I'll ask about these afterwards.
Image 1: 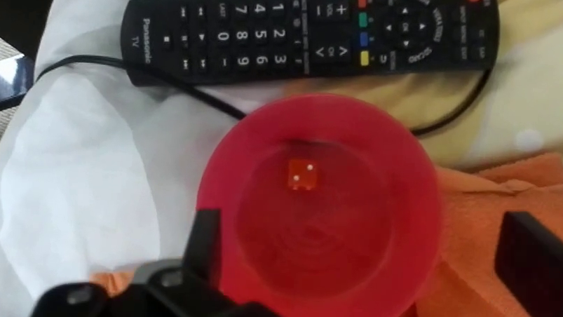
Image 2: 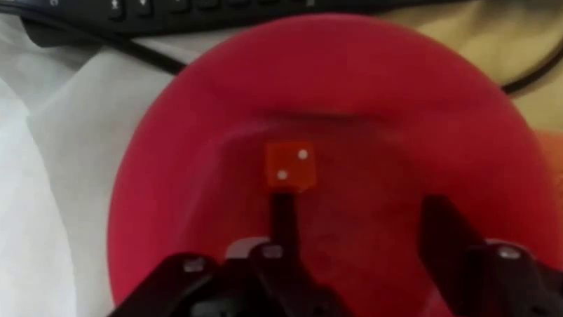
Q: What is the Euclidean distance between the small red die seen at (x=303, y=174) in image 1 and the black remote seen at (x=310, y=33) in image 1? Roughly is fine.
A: roughly 80 mm
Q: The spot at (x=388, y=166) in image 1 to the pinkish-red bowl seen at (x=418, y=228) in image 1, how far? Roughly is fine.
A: Somewhere around 37 mm.
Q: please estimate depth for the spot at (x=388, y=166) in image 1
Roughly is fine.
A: The camera is 276 mm from the spot at (x=388, y=166) in image 1.
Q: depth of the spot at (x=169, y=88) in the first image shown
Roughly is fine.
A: Looks like 302 mm.
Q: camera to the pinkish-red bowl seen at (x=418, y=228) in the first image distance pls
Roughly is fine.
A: Maybe 262 mm.
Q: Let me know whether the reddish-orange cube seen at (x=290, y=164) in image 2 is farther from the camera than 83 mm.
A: yes
